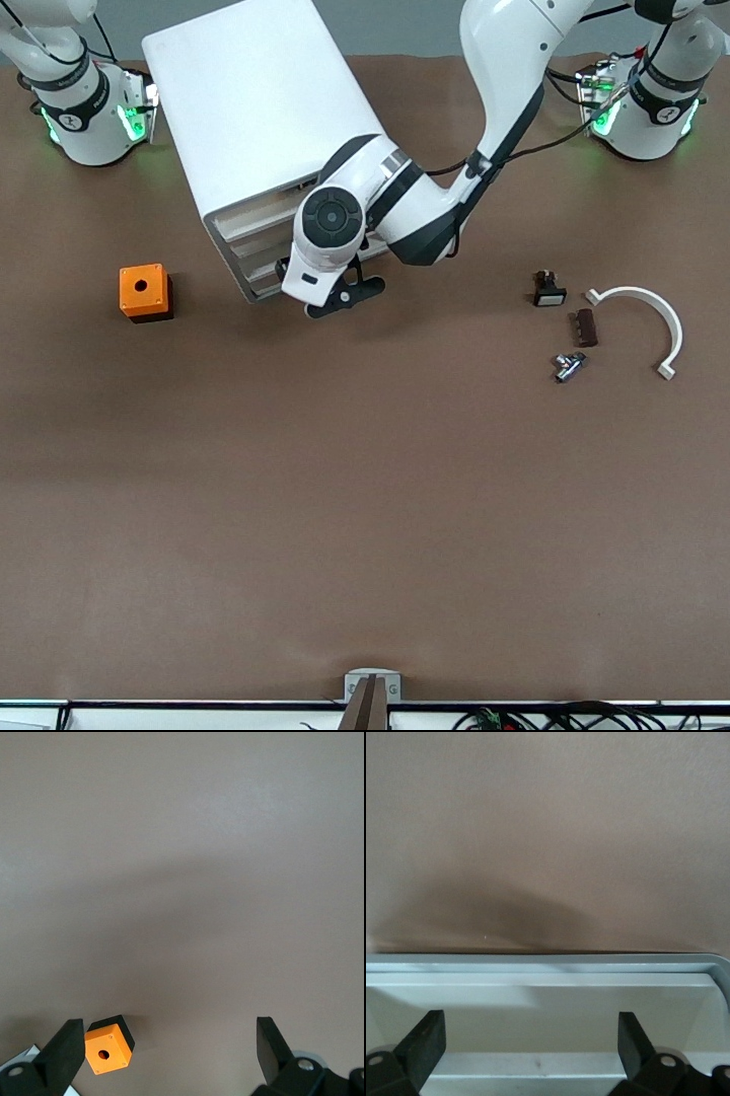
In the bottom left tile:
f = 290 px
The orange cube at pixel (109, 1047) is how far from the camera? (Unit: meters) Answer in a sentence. From the viewpoint of this photo, the orange cube at pixel (109, 1047) is 0.556 m away.
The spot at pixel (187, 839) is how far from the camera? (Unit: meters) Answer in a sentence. From the viewpoint of this photo, the spot at pixel (187, 839) is 0.513 m away.
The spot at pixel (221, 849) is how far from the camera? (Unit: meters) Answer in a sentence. From the viewpoint of this photo, the spot at pixel (221, 849) is 0.512 m away.
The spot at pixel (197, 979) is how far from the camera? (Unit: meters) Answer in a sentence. From the viewpoint of this photo, the spot at pixel (197, 979) is 0.579 m away.
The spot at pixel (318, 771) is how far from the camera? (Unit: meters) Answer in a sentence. From the viewpoint of this photo, the spot at pixel (318, 771) is 0.467 m away.
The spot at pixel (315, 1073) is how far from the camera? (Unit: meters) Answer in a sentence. From the viewpoint of this photo, the spot at pixel (315, 1073) is 0.098 m away.
